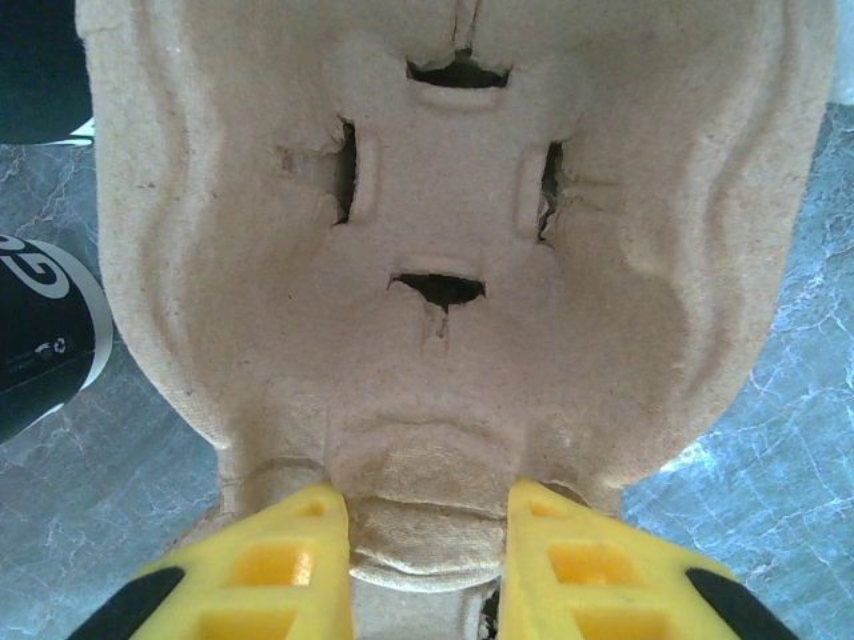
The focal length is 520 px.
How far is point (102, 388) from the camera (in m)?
0.198
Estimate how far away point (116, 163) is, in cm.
7.3
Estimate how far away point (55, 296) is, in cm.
16.5
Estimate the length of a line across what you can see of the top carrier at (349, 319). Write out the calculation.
Physical span: about 10.0 cm
Edge pixels: (116, 319), (770, 319)
Span in the image = 770 - 116 = 654 px
